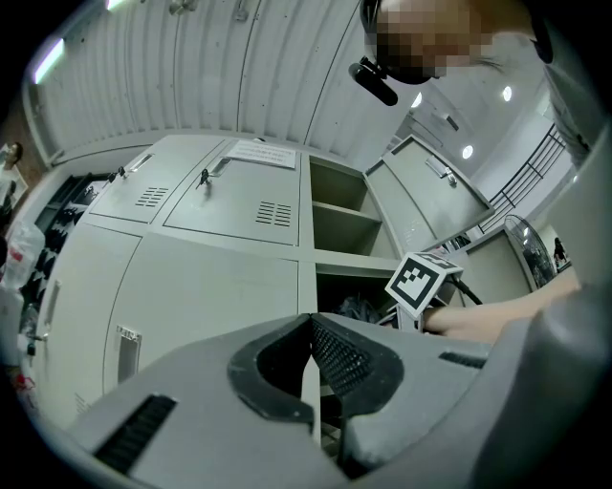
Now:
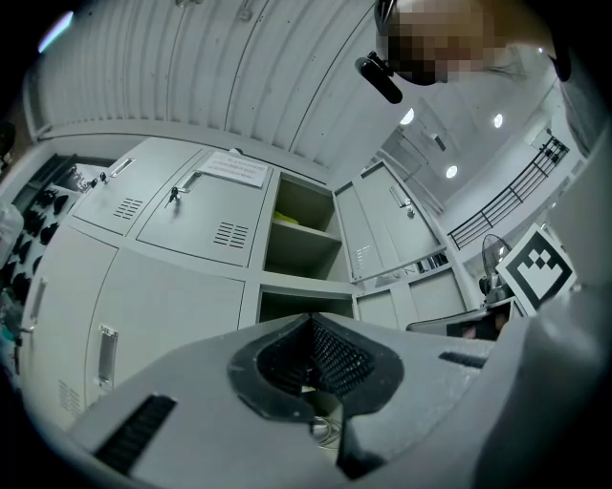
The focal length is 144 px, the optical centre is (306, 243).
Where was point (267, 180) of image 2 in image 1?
[298, 162]
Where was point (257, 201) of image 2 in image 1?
[294, 181]
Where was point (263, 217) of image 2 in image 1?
[303, 195]
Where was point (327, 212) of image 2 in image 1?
[359, 193]
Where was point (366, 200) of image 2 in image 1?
[403, 174]
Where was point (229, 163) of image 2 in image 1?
[257, 149]
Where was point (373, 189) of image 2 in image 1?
[408, 164]
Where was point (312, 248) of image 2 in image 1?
[349, 232]
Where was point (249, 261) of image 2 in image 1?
[298, 239]
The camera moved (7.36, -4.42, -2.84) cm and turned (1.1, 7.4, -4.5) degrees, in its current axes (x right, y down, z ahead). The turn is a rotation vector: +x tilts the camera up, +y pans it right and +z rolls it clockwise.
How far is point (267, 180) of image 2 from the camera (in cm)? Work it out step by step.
Match in image 1: (298, 162)
Lens distortion: too large to triangulate
Depth by eye ≈ 47.6 cm
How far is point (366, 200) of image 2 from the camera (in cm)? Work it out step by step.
Match in image 1: (403, 174)
Lens distortion: too large to triangulate
Depth by eye ≈ 48.2 cm
